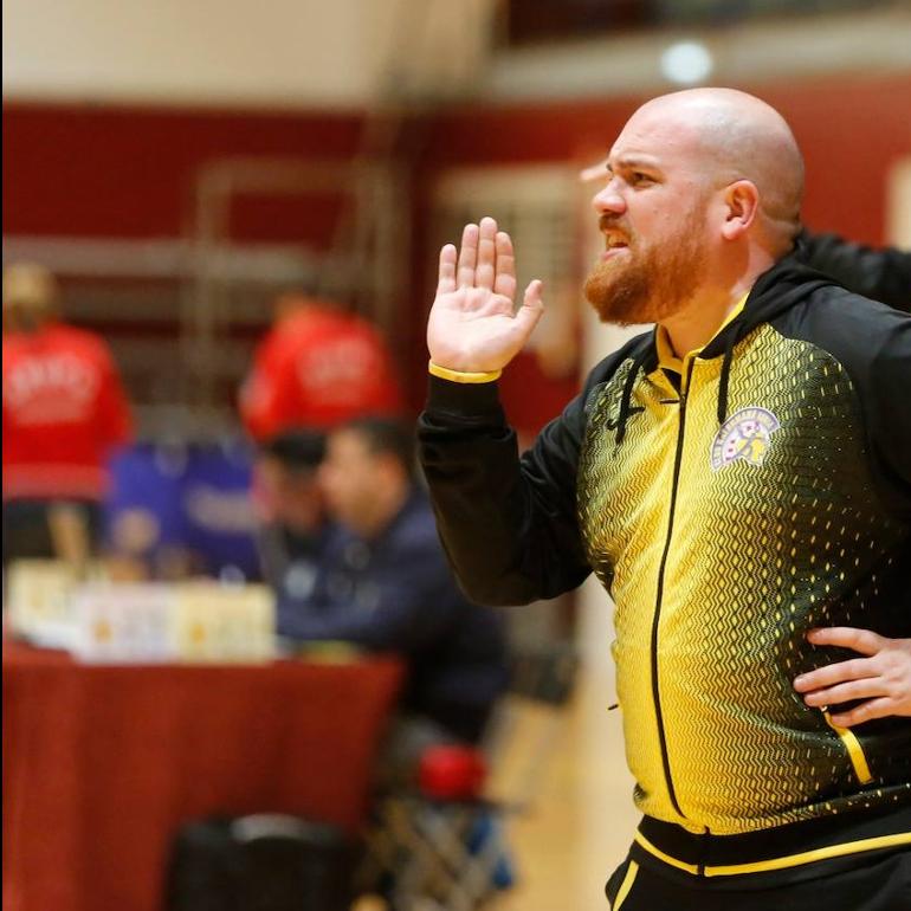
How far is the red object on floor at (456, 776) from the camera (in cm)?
1265.6
